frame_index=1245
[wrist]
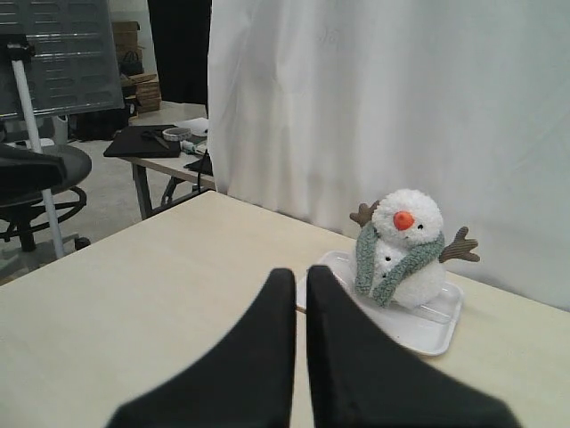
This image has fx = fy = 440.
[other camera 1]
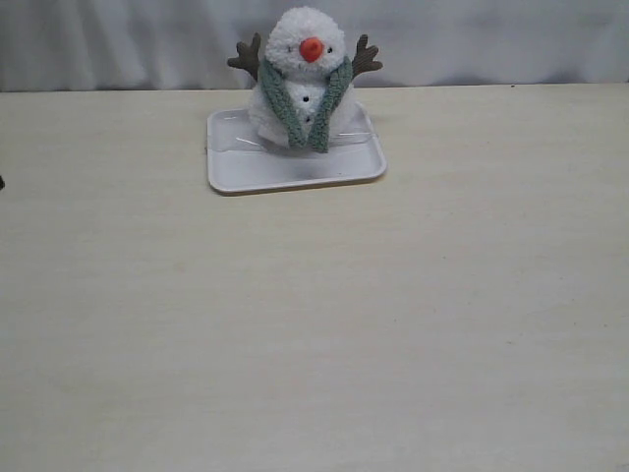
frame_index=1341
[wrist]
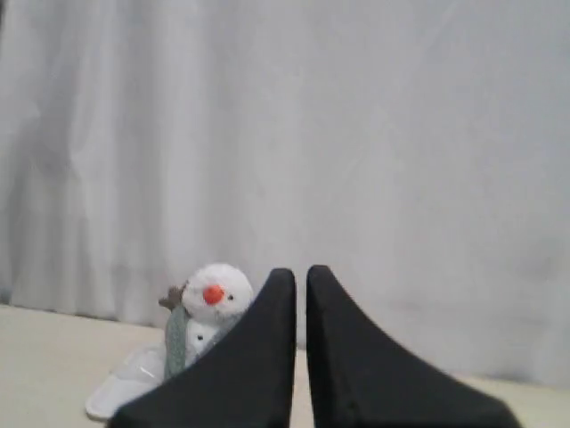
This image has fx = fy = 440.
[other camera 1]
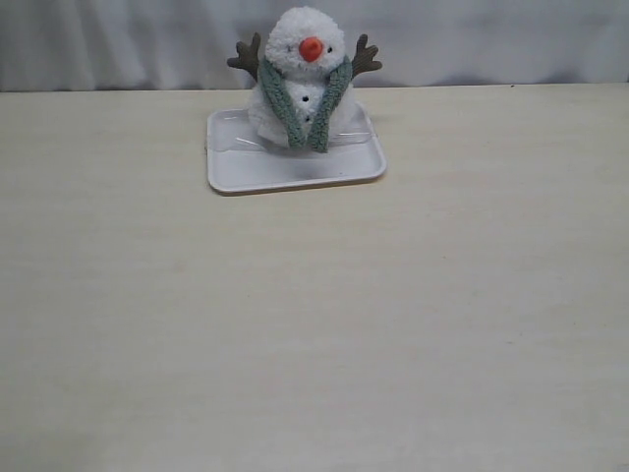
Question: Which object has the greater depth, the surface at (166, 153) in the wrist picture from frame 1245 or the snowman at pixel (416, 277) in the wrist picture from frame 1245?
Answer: The surface at (166, 153) in the wrist picture from frame 1245 is deeper.

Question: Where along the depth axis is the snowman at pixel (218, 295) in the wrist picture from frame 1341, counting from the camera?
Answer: 0.671 m.

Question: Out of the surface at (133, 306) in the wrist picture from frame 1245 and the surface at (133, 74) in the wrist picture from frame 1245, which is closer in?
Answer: The surface at (133, 306) in the wrist picture from frame 1245.

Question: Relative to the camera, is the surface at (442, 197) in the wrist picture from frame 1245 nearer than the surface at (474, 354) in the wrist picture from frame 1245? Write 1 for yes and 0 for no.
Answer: 0

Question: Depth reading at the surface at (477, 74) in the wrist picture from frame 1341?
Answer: The depth is 0.701 m.

